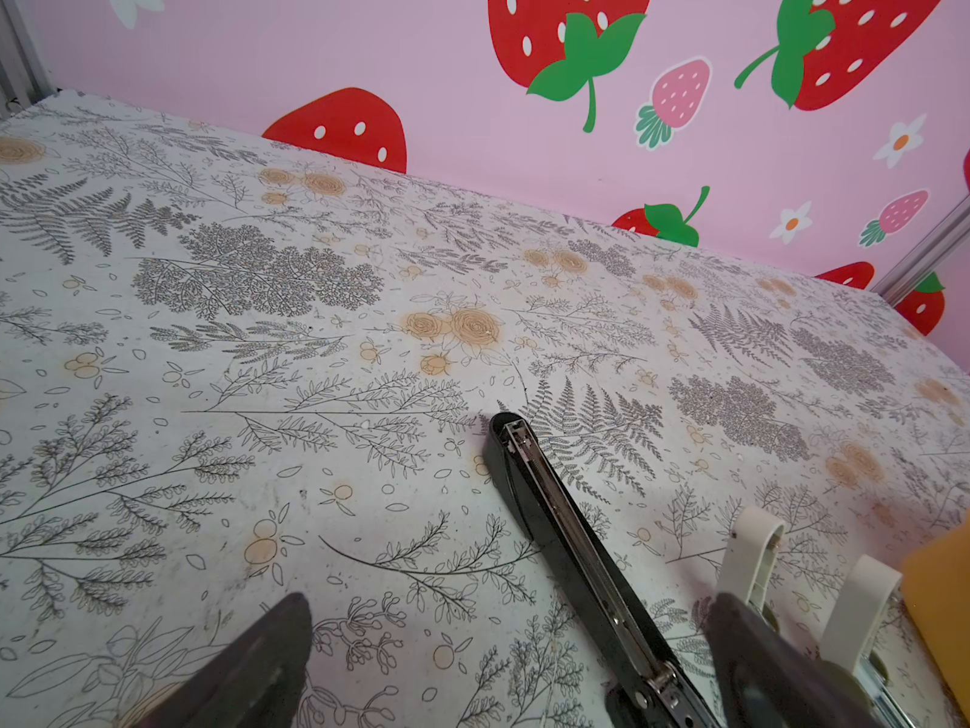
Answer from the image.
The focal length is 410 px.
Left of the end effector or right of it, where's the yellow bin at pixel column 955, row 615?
right
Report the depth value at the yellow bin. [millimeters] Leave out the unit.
240
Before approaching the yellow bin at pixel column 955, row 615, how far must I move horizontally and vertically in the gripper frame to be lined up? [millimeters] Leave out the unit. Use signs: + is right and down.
[265, 135]
